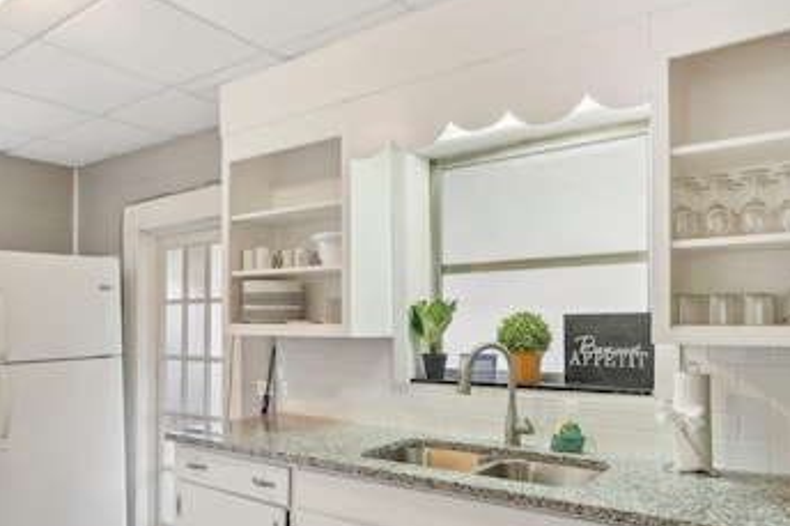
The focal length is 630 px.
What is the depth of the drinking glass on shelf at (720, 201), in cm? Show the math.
Endpoints: (717, 174), (721, 236)
True size ≈ 18.2 cm
Size in pixels = √((721 - 717)² + (236 - 174)²) = 62 px
Depth = focal length · true size / size in pixels = 630 · 18.2 / 62 = 184.9 cm
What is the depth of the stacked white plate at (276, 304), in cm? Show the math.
Endpoints: (239, 301), (305, 301)
True size ≈ 30.8 cm
Size in pixels = 305 - 239 = 66 px
Depth = focal length · true size / size in pixels = 630 · 30.8 / 66 = 294.0 cm
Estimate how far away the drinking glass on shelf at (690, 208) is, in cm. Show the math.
Endpoints: (687, 176), (687, 238)
True size ≈ 18.7 cm
Size in pixels = 238 - 176 = 62 px
Depth = focal length · true size / size in pixels = 630 · 18.7 / 62 = 190.0 cm
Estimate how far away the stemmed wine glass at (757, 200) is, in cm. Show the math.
Endpoints: (754, 168), (755, 233)
True size ≈ 18.5 cm
Size in pixels = √((755 - 754)² + (233 - 168)²) = 65 px
Depth = focal length · true size / size in pixels = 630 · 18.5 / 65 = 179.3 cm
